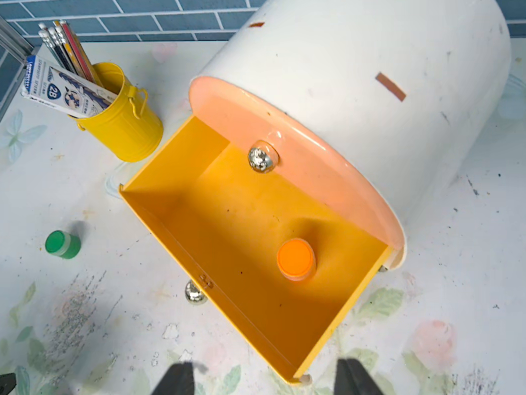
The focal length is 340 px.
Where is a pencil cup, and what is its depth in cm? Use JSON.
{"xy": [128, 128], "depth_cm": 49.0}
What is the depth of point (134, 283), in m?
0.468
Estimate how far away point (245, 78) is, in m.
0.229
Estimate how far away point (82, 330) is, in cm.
45.6
